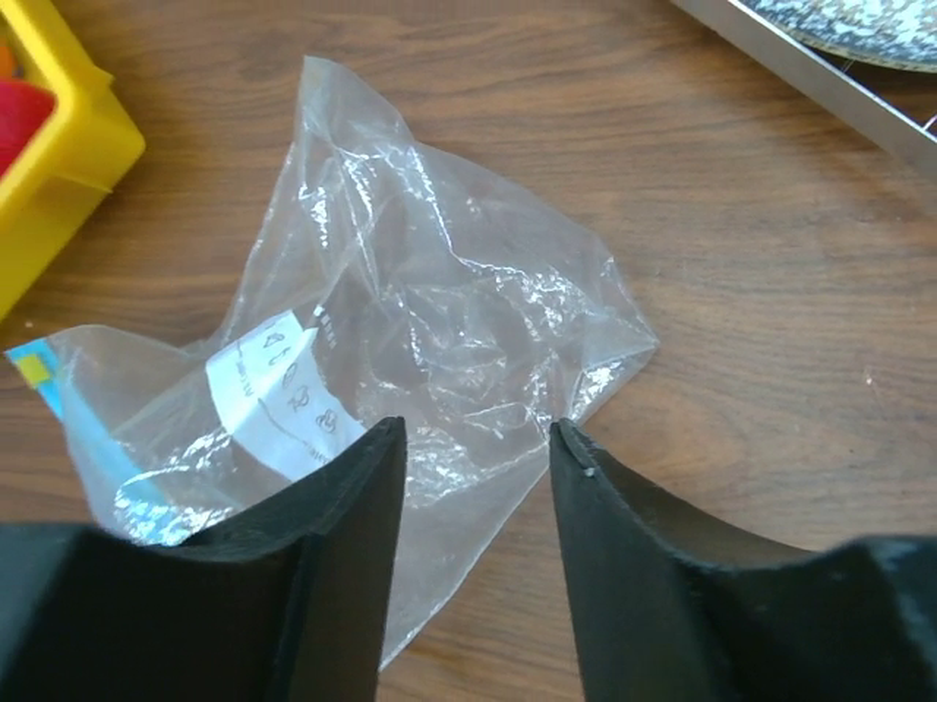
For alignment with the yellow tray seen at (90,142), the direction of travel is left.
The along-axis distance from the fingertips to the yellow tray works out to 9.1 inches.
